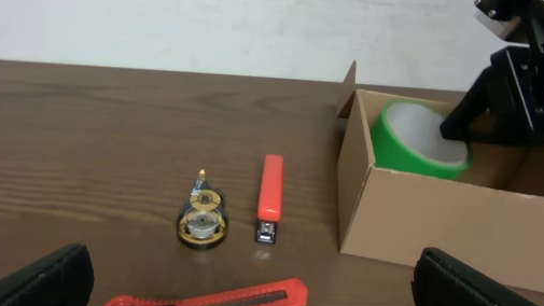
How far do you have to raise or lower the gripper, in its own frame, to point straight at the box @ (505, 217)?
Shift 9 cm down.

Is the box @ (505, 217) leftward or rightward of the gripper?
That's right.

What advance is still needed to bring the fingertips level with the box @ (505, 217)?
Roughly 13 cm.

